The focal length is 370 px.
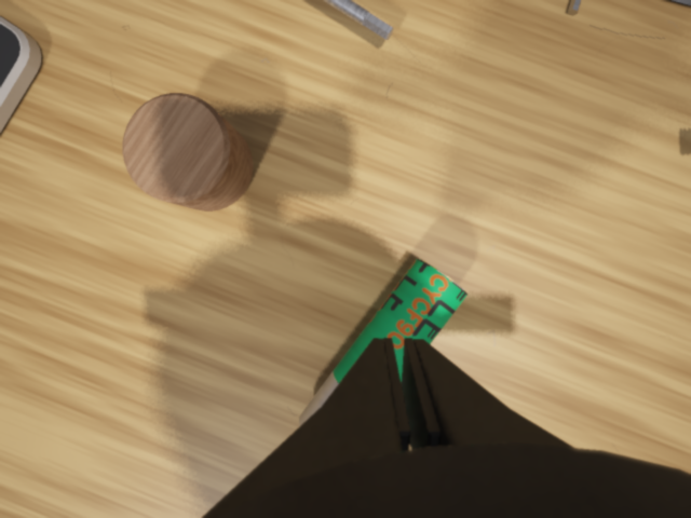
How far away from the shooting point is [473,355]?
139mm

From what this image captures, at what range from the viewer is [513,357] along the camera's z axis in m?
0.139

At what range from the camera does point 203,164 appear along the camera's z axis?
11.4 cm

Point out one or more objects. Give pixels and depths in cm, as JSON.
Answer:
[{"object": "battery", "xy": [401, 319], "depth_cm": 12.0}, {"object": "cylinder", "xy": [186, 153], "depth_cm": 11.4}]

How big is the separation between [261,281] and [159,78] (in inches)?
3.39

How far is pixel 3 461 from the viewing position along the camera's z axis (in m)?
0.147

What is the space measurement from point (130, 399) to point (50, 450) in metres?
0.038

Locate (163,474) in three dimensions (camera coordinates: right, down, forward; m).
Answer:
(-0.070, 0.083, 0.144)

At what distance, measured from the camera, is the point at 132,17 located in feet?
0.464

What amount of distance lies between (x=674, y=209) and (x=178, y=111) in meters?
0.174

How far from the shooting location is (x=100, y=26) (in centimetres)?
14.2

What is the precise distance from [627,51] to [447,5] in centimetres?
6.7

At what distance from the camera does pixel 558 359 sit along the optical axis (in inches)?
5.44

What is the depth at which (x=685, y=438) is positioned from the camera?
137 mm

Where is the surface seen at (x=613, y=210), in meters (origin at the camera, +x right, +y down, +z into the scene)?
(0.098, -0.018, 0.136)
